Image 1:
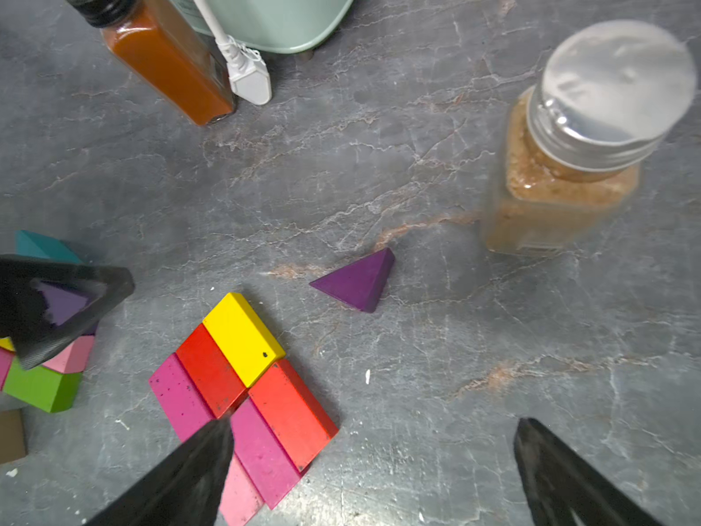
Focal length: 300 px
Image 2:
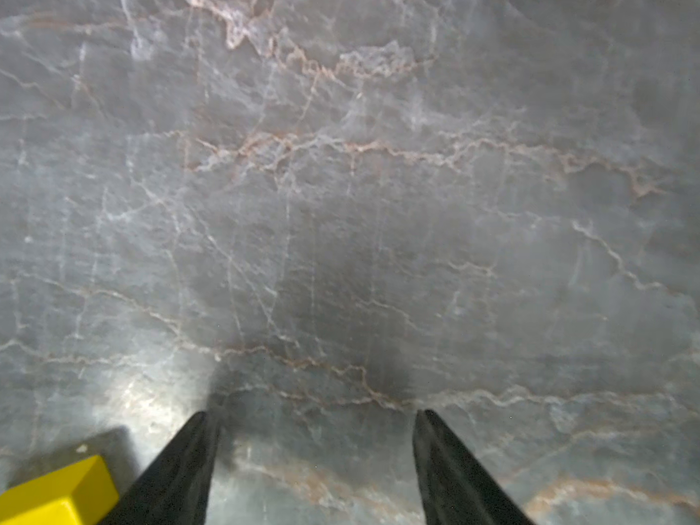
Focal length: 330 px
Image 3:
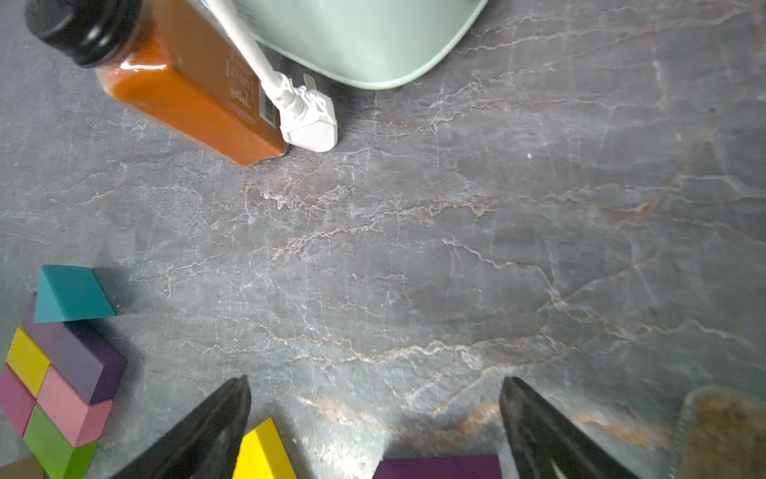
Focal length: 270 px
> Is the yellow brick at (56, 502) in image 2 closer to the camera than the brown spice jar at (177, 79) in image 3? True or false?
true
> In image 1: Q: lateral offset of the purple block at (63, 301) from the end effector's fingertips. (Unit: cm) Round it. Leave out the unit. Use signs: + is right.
-27
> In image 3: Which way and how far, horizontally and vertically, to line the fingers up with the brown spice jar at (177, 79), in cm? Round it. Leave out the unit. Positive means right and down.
(-9, -9)
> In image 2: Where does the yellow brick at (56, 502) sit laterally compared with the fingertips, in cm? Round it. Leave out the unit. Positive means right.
-6
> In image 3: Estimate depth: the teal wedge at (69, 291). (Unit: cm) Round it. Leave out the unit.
21
